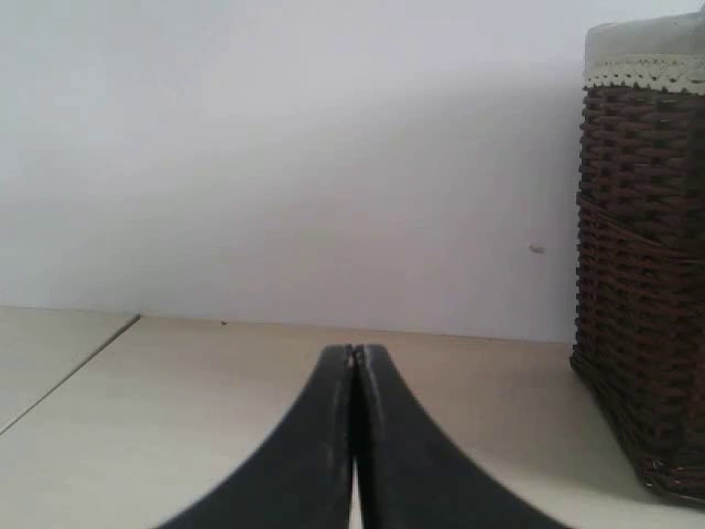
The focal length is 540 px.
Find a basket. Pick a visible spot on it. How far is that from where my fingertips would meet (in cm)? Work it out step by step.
Where the fingertips would meet: pixel (358, 384), depth ≈ 12.0 cm
Basket: pixel (640, 342), depth ≈ 43.3 cm
Ahead = object depth - fingertip depth = 43.3 - 12.0 = 31.3 cm
Right of the fingertips ≈ 22.8 cm
Down from the fingertips ≈ 4.9 cm
Total distance = √(ahead² + right² + down²) = √(31.3² + 22.8² + 4.9²) = 39.0 cm
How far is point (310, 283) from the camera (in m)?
0.683
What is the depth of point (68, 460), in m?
0.466
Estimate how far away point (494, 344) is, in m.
0.663
